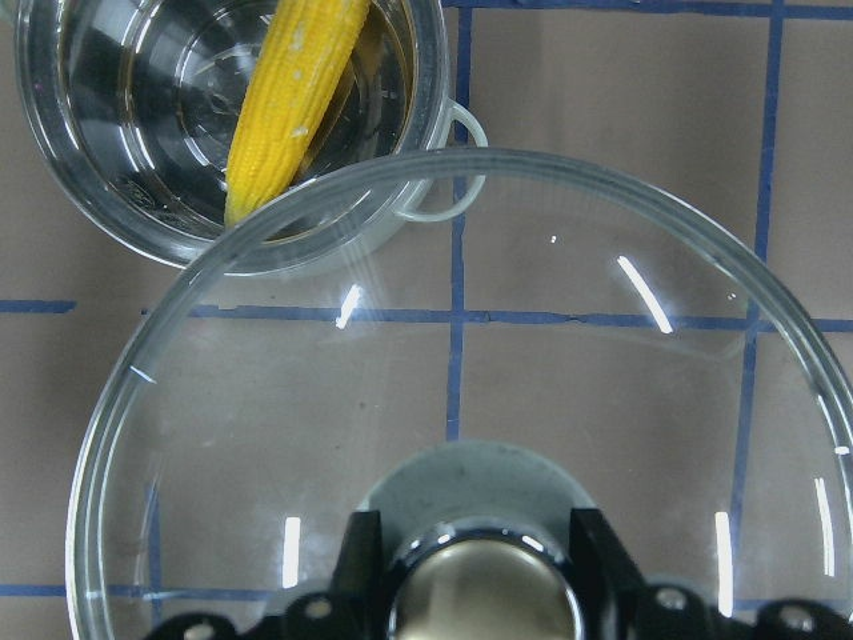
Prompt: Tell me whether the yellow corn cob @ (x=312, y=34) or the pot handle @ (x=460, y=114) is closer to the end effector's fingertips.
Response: the pot handle

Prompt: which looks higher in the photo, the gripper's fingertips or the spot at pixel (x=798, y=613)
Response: the gripper's fingertips

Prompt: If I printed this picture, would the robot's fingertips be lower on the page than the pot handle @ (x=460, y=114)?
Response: yes

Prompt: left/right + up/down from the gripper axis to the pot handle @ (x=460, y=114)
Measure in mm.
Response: right by 6 mm / up by 154 mm

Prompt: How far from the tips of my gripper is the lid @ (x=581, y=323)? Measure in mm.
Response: about 352 mm

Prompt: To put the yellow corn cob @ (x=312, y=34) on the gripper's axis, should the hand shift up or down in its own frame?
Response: up

